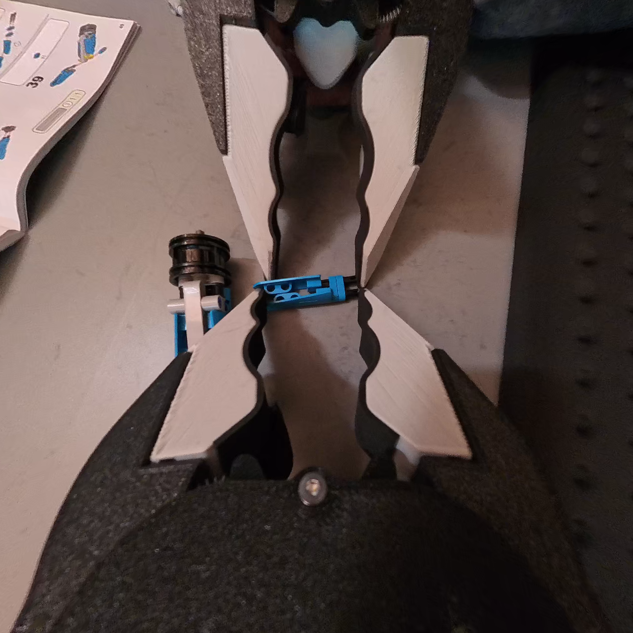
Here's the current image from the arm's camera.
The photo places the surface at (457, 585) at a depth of 4 centimetres.
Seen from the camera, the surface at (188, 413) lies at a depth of 7 centimetres.
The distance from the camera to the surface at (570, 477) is 12 centimetres.
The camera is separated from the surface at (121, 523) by 5 centimetres.
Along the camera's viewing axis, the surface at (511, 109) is 19 centimetres out.
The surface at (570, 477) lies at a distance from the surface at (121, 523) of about 17 centimetres.
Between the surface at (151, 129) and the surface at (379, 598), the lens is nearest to the surface at (379, 598).
